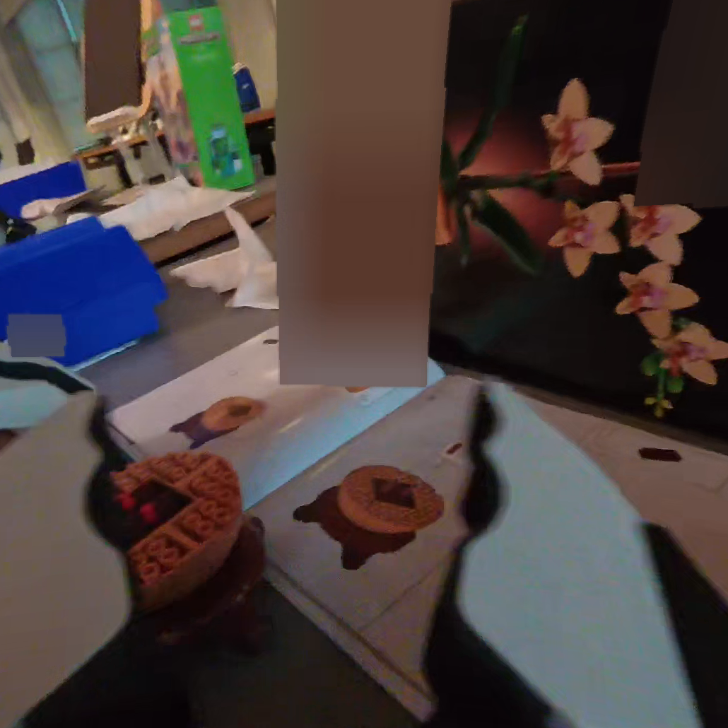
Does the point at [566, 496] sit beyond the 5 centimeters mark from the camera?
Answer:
Yes.
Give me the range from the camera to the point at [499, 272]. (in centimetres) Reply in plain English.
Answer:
Around 32.2 centimeters.
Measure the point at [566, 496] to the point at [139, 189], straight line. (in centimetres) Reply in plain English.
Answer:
Roughly 147.6 centimeters in a straight line.
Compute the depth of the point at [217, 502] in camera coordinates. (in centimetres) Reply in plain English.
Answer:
Its depth is about 20.7 centimeters.
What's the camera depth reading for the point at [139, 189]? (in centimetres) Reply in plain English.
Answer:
138.0 centimeters, roughly.
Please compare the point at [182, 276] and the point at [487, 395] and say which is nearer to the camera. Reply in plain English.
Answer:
The point at [487, 395] is the nearer one.
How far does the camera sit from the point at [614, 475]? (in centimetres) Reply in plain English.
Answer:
Estimated at 26.2 centimeters.
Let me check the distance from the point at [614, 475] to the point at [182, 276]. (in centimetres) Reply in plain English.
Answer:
~53.4 centimeters
